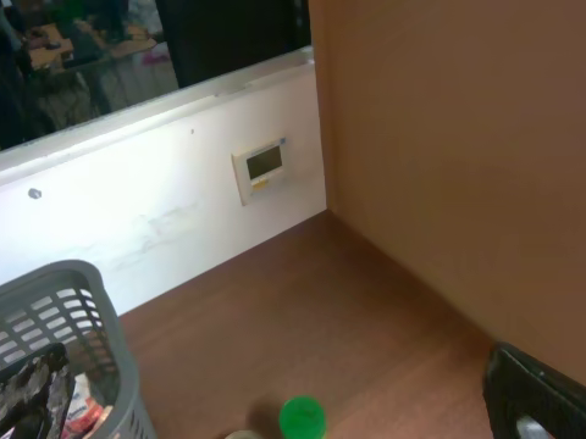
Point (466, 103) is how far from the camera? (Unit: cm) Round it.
The camera is 57 cm from point (466, 103).
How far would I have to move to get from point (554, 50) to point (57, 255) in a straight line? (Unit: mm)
It's about 792 mm.
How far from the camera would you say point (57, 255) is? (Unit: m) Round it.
Around 0.69 m.
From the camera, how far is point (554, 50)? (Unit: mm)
It's roughly 443 mm from the lens.
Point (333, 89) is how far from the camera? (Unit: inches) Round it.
That's 32 in.
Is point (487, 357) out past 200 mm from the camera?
Nope
